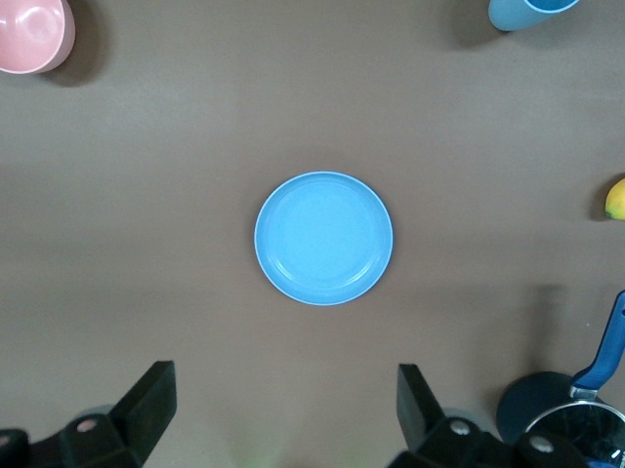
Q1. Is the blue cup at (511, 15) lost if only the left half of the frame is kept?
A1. yes

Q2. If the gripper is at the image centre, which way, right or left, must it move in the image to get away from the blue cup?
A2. left

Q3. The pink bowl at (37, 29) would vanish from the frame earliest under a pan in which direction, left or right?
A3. right

